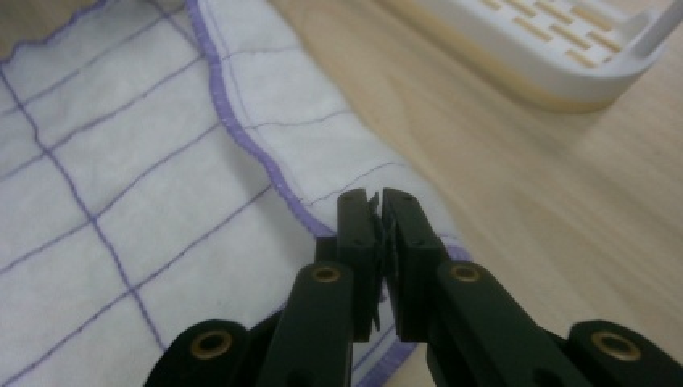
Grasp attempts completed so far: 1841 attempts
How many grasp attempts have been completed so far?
1841 attempts
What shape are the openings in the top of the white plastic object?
Narrow elongated slots
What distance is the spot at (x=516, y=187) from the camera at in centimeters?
15.5 cm
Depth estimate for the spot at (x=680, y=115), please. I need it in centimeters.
16.8 cm
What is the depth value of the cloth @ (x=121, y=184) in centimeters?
16.3 cm
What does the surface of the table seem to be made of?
Light wood or wood-look laminate
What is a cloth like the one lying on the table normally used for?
It is normally used for wiping surfaces or drying things.
